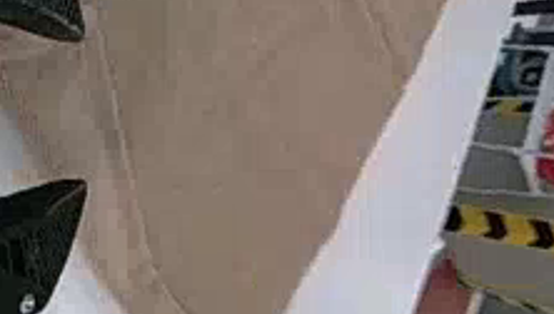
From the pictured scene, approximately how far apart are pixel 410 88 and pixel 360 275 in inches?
8.47

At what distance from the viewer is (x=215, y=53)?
1.260ft

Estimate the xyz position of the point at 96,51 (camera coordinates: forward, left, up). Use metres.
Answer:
(0.313, 0.106, 0.062)

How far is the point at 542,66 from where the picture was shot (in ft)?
8.81

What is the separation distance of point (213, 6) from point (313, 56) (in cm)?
11.9

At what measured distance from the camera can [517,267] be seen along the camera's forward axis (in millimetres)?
2495

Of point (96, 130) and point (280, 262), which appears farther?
point (280, 262)

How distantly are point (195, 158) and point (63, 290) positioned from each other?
0.388 ft

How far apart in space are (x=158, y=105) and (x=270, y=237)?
0.15 meters

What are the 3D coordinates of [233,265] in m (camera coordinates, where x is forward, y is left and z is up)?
(0.419, 0.033, -0.081)

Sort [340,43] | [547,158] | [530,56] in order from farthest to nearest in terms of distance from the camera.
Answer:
[530,56]
[547,158]
[340,43]

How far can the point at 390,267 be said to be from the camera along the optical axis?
24.04 inches

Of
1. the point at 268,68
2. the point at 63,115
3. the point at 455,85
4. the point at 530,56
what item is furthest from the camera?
the point at 530,56

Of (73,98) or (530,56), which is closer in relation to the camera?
(73,98)

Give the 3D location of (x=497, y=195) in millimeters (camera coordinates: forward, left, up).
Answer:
(2379, -960, -165)

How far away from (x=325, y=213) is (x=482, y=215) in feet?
6.79

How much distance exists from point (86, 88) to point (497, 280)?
2753 mm

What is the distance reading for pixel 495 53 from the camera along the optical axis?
802 mm

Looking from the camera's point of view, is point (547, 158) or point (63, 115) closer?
point (63, 115)

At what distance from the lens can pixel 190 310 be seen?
1.282 ft

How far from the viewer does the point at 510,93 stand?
2.71m

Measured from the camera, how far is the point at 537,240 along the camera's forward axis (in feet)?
7.30

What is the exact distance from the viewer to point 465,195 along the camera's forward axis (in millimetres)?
2464
